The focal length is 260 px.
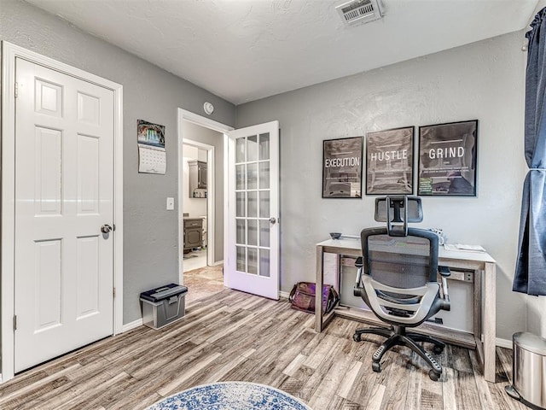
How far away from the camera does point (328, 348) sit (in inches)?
84.2

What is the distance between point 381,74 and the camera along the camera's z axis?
2682 millimetres

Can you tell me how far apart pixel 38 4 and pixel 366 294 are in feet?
10.4

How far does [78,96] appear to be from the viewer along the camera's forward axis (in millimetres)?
2082

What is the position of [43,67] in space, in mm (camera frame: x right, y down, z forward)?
(-1687, -1005, 1892)

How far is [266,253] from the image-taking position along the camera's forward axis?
331 cm

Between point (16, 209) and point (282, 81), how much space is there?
270 cm

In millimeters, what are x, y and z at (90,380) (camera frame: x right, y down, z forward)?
(-1230, 1183, 1740)

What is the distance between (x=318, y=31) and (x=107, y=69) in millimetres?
1850

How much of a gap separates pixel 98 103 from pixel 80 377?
2.10 meters

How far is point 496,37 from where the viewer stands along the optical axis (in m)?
2.17

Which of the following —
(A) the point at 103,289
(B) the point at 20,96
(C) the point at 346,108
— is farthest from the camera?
(C) the point at 346,108

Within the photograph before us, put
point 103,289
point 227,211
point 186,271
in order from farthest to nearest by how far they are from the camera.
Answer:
point 186,271 → point 227,211 → point 103,289

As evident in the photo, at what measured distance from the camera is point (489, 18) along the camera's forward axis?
1.96 m

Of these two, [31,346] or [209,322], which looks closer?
[31,346]

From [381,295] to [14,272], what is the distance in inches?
103

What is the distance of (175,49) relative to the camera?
237cm

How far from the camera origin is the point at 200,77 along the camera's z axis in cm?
290

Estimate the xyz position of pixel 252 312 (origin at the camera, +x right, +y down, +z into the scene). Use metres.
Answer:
(-0.23, 1.19, 2.85)

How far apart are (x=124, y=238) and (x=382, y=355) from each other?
2369 mm

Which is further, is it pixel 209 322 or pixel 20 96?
pixel 209 322

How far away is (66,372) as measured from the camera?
182 centimetres

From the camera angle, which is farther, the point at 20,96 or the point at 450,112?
the point at 450,112
